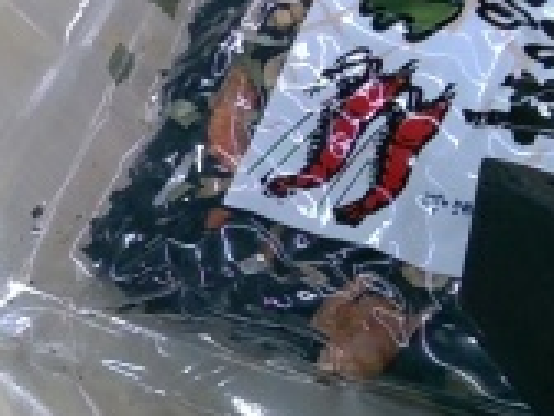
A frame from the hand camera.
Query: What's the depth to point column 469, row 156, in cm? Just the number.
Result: 15.1
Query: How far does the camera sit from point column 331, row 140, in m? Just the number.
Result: 0.154
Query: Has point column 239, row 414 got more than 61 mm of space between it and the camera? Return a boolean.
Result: True
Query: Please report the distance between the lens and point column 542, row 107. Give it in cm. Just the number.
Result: 15.4
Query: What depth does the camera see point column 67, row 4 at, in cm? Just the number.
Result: 20.0
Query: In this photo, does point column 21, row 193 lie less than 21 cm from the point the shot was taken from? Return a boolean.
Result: True
